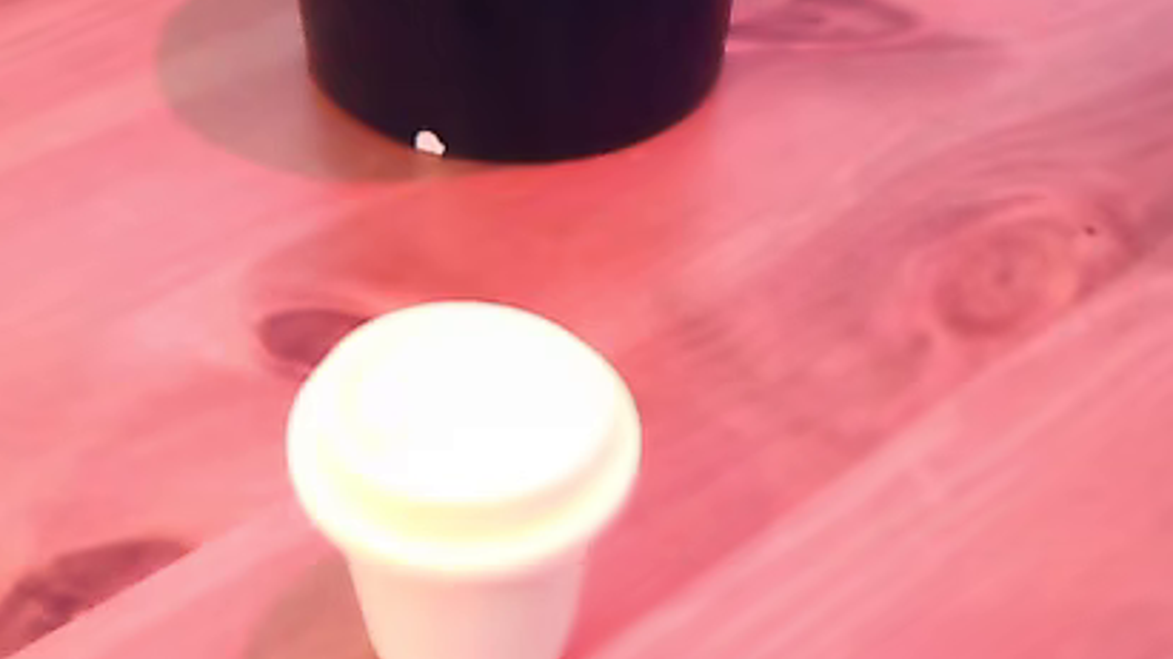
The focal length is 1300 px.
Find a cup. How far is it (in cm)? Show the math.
Pixel: (463, 435)
Edge pixels: (290, 429), (587, 553)
Apparent size = √((587 − 290)² + (553 − 429)²) = 322 px
Actual size ≈ 3.4 cm
Distance = focal length × actual size ÷ apparent size = 1300 × 3.4 ÷ 322 = 13.7 cm
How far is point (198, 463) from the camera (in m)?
0.18
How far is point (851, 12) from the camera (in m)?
0.26
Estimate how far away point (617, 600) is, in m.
0.17
